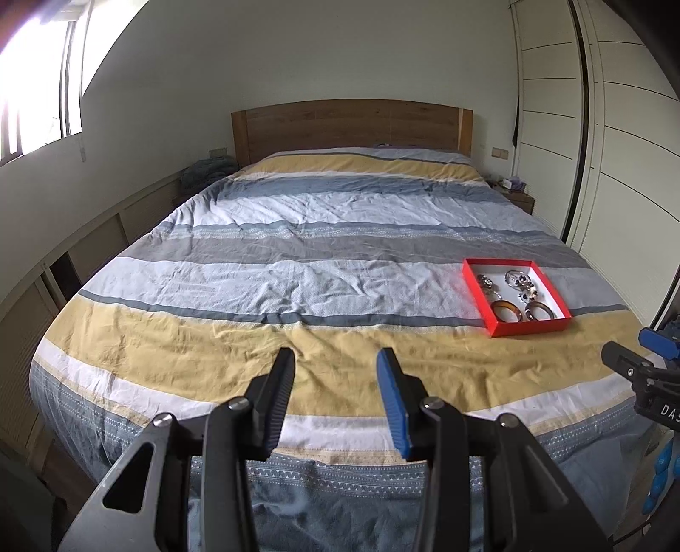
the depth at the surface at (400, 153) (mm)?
1527
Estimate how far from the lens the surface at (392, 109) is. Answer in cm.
156.9
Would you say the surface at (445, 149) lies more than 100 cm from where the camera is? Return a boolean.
True
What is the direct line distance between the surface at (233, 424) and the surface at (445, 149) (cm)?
205.4
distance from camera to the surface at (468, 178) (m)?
1.376
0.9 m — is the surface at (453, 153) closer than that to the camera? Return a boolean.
False
